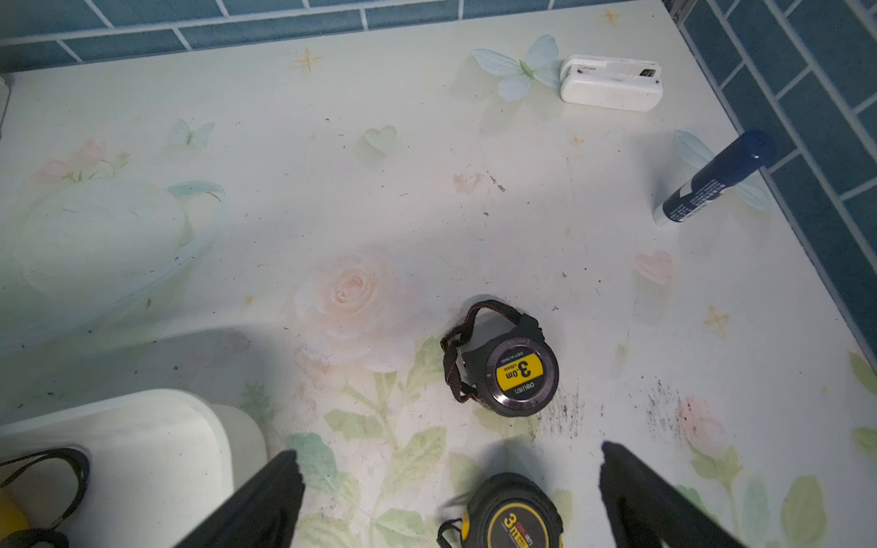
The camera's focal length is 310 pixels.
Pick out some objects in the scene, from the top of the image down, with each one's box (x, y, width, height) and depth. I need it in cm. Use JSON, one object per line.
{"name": "white plastic device", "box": [560, 55, 103, 57], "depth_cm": 32.9}
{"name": "blue marker", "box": [653, 130, 124, 97], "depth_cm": 22.1}
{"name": "tape measure", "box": [441, 300, 118, 117], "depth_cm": 22.4}
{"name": "black cord", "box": [440, 300, 82, 103], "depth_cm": 26.7}
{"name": "yellow object", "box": [496, 353, 48, 39], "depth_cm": 22.5}
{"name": "white plastic bin", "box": [0, 389, 266, 159], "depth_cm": 23.1}
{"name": "tape measure", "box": [437, 473, 126, 75], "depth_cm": 19.5}

